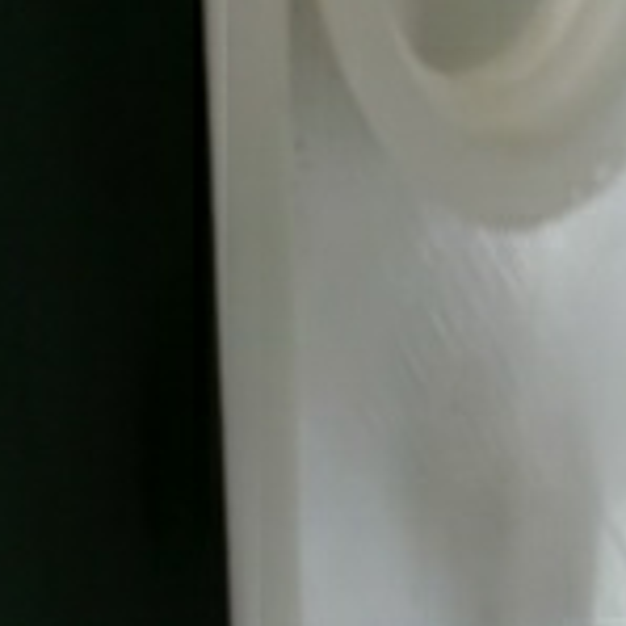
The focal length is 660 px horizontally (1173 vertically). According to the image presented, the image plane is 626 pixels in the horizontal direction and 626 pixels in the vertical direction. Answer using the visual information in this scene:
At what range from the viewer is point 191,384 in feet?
0.285

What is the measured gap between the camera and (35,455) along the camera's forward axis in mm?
87

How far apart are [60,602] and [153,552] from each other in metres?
0.013

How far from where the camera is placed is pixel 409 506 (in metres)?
0.090

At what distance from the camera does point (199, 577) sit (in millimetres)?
91

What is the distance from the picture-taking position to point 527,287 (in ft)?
0.283

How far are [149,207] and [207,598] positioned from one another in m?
0.032

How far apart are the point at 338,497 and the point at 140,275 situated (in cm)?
3.1

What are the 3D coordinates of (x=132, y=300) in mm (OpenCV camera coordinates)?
(-23, -1, 85)

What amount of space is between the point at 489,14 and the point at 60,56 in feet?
0.168

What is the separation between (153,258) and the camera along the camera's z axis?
0.084m

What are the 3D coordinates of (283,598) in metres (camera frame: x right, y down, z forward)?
(-0.004, 0.022, 0.091)

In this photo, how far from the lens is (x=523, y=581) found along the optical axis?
9.3 centimetres

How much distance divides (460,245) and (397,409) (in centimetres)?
1.4

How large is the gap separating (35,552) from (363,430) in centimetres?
4.5

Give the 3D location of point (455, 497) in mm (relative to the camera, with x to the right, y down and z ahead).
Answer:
(19, 14, 90)

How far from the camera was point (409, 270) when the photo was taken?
0.278 feet

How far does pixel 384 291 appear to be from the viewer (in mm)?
85
